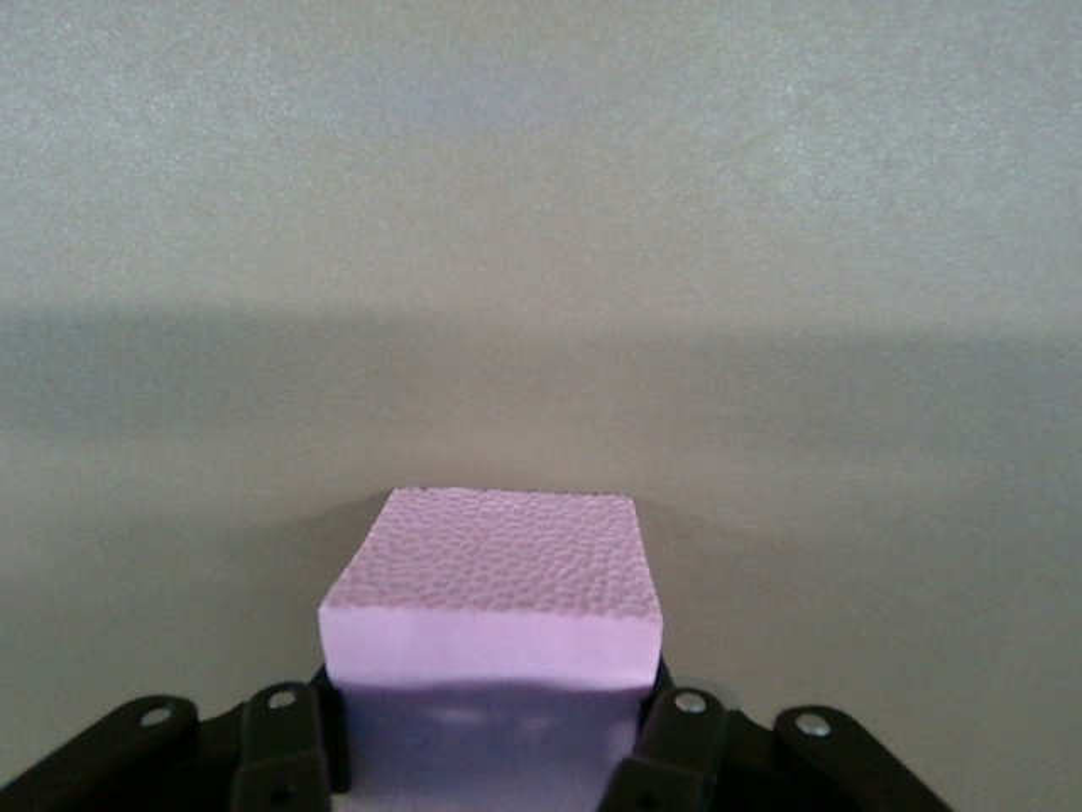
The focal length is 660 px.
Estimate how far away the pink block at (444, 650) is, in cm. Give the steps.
Real size ~ 5.9 cm
Edges: (325, 650), (660, 650)
Size in the image = 660 - 325 = 335 px
Distance = focal length * real size / size in the image = 660 * 5.9 / 335 = 11.6 cm
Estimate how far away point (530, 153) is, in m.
0.144
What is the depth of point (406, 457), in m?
0.162
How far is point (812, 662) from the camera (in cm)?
17.8
